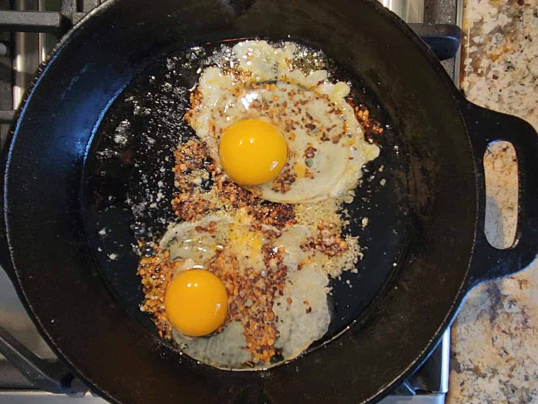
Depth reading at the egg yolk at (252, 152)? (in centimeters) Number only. 42
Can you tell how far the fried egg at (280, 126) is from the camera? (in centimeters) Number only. 44
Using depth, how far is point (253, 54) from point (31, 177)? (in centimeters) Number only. 16
